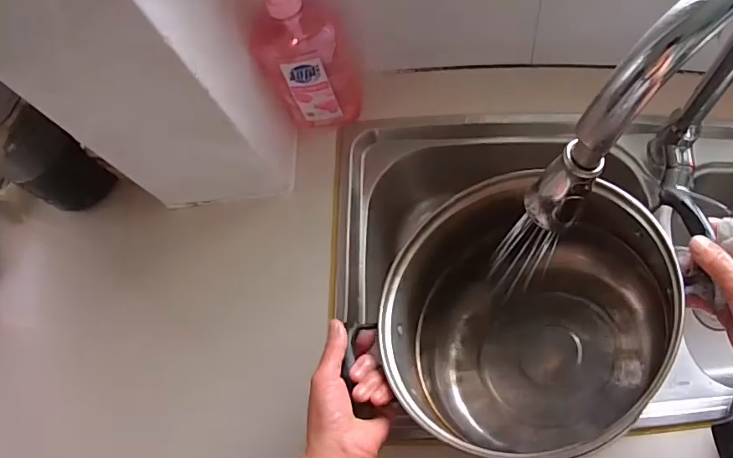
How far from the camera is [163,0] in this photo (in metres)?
0.369

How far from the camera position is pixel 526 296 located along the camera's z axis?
22.29 inches

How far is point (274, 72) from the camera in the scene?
57.4cm

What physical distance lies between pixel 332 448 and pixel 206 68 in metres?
0.353

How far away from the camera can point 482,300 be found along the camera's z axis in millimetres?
578

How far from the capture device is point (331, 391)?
1.377 ft

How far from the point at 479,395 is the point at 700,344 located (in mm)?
287

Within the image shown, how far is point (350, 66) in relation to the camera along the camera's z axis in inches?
23.70

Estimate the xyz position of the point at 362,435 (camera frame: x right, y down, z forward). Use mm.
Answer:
(-5, 171, 406)

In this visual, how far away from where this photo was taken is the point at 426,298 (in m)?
0.532

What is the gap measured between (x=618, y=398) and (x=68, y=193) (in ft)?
2.470

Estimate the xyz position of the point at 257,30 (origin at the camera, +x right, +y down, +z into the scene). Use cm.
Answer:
(-12.4, -22.4, 54.4)

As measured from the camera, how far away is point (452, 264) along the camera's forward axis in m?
0.556

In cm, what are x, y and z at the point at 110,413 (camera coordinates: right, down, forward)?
(-37.1, 25.3, 63.7)

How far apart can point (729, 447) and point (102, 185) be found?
31.33 inches

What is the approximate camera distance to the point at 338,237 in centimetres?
62.7
